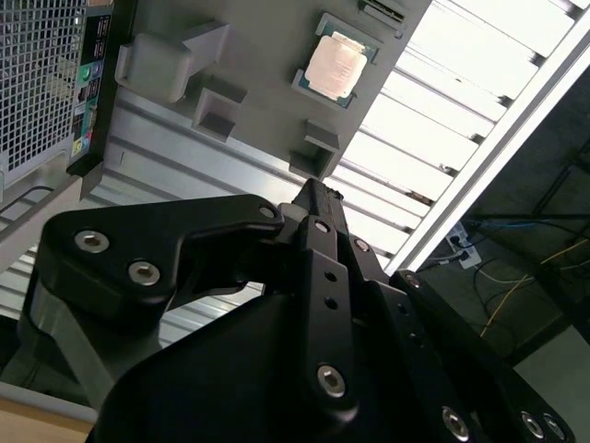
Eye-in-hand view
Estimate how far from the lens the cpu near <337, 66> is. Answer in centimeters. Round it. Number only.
30
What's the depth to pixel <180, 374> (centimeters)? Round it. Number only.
6
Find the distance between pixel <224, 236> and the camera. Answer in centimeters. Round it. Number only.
10
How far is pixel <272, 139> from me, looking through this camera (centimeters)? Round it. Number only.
36
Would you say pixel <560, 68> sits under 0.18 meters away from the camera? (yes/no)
no
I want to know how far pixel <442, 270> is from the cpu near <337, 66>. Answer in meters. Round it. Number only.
1.34
